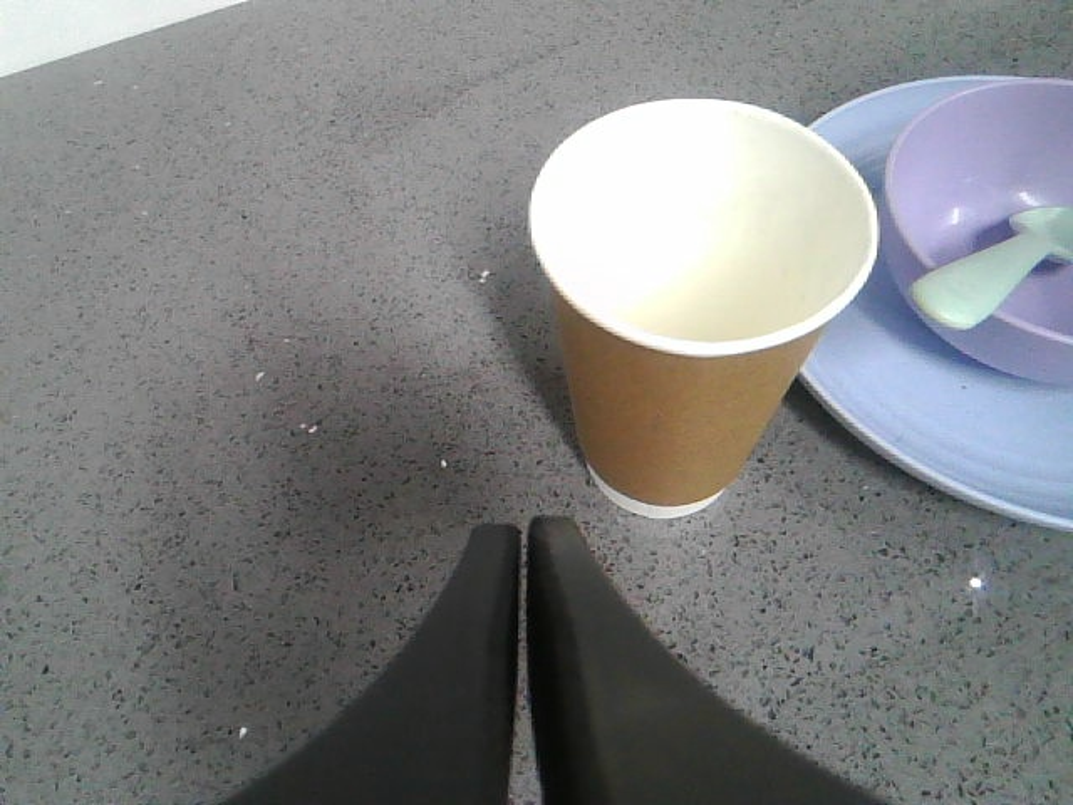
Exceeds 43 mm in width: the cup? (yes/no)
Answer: yes
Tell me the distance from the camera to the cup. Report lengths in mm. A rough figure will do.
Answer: 256
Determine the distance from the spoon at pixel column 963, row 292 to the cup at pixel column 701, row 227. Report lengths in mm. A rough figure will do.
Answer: 83
